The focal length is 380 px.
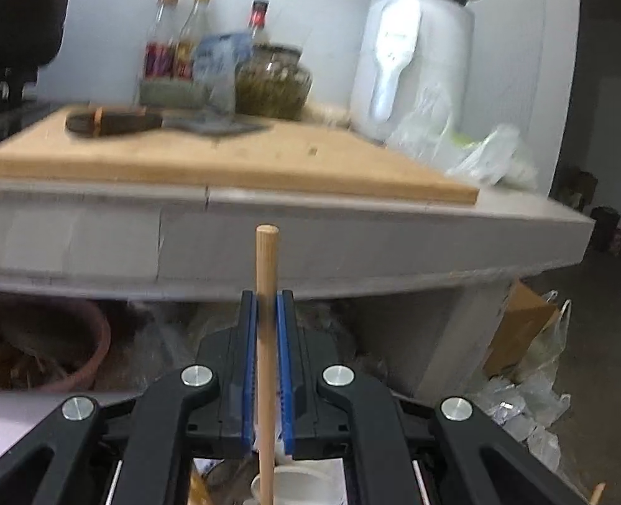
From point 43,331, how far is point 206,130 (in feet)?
1.35

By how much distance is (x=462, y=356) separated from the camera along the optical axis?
0.55 m

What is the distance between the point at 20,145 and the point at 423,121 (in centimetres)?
47.0

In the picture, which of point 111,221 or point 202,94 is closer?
point 111,221

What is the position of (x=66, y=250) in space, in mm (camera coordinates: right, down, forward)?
(-168, 3, 227)

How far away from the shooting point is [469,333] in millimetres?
531

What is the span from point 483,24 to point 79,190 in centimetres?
111.8

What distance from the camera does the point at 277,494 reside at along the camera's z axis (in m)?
0.21

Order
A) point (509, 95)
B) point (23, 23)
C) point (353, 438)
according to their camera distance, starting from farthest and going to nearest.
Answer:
point (509, 95)
point (23, 23)
point (353, 438)

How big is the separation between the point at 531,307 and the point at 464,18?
0.76 metres

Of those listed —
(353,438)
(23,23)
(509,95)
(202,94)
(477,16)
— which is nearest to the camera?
(353,438)

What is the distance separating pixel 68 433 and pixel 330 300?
678mm

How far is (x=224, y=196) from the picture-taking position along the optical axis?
0.26m

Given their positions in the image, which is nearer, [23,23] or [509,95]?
[23,23]

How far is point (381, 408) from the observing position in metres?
0.07

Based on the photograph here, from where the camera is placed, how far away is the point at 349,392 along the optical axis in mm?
78

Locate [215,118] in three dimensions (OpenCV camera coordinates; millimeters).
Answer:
(-123, -175, 467)

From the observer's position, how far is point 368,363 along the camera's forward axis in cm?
64.5

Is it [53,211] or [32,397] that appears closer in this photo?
[53,211]

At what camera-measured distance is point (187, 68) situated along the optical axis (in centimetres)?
60.8

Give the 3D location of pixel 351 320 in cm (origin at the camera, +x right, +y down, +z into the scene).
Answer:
(8.0, 13.2, 73.0)

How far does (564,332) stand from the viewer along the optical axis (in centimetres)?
120.6

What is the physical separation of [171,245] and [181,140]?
111 mm
